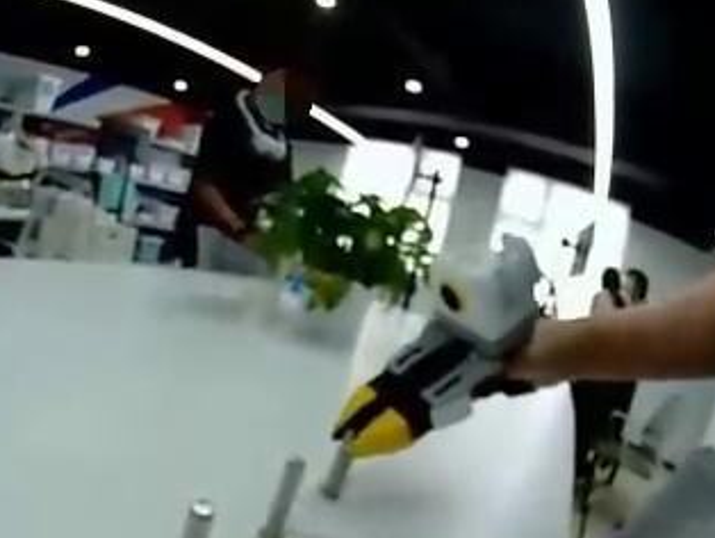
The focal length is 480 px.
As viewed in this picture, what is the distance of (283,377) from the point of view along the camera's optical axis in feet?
2.020

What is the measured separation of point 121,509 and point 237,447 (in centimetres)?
14.2

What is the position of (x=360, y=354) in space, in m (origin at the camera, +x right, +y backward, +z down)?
(0.007, -0.905, 0.159)

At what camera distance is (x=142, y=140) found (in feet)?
12.418

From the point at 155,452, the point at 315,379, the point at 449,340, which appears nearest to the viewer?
the point at 155,452

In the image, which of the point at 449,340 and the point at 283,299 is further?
the point at 283,299

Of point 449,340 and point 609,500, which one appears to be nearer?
point 449,340

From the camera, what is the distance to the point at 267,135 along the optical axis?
1570 mm

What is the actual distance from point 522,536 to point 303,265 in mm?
647

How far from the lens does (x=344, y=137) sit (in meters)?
5.806

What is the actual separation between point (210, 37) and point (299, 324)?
4.445 m

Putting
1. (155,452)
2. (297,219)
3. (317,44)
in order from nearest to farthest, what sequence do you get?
(155,452), (297,219), (317,44)

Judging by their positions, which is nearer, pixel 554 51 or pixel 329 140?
pixel 554 51

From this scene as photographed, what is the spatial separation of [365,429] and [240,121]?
1392 mm

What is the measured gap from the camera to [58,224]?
242.3 centimetres

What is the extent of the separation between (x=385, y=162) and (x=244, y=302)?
4754 millimetres

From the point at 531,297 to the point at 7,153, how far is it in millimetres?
4270

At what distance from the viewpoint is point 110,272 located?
3.463ft

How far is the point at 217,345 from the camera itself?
66.8cm

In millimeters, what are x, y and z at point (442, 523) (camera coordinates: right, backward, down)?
(80, -353, 198)

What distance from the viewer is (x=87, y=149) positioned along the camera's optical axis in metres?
4.561

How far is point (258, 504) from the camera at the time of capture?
29.4 centimetres

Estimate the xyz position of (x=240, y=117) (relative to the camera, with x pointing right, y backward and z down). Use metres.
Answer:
(-0.356, -1.533, -0.517)
